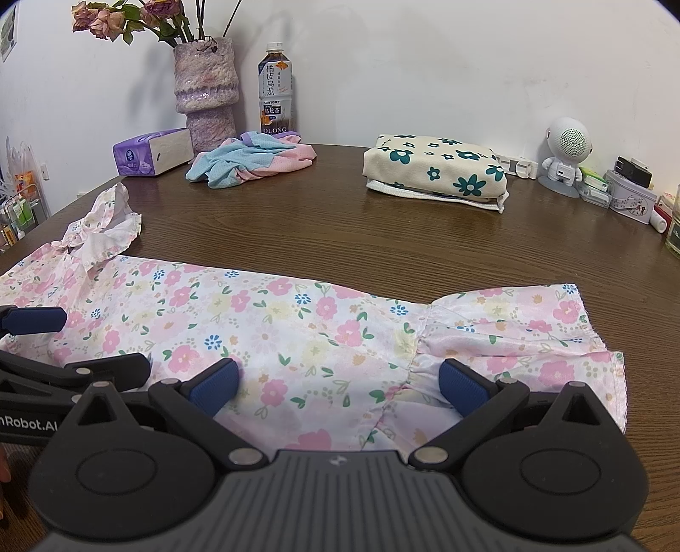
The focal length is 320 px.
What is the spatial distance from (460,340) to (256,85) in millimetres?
645

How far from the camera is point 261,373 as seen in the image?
0.150m

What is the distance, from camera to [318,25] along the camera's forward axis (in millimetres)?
443

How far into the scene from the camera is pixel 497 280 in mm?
222

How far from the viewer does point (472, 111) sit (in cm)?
46.4

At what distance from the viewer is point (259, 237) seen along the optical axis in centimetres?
27.3

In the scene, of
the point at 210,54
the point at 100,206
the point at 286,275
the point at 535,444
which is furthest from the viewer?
the point at 210,54

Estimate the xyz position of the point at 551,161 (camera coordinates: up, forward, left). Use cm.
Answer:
(21.7, 42.5, -36.5)

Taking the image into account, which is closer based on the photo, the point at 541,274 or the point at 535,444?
the point at 535,444

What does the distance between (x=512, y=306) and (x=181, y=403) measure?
7.15 inches

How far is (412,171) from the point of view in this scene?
0.328m

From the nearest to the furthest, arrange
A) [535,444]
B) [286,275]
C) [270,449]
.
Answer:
[535,444] → [270,449] → [286,275]

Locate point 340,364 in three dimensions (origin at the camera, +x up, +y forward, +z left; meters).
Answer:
(-0.038, 0.153, -0.001)

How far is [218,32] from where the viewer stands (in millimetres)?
468

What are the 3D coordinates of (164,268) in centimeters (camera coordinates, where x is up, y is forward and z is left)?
(1.5, 21.6, 13.3)

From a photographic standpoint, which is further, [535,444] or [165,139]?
[165,139]

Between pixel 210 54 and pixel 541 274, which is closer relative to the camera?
pixel 541 274

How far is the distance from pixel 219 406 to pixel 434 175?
0.311 m

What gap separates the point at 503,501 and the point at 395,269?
0.657 ft

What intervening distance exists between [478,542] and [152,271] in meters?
0.251

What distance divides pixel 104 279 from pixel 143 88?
74.7 cm

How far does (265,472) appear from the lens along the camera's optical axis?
51 mm

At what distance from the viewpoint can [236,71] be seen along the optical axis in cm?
53.7
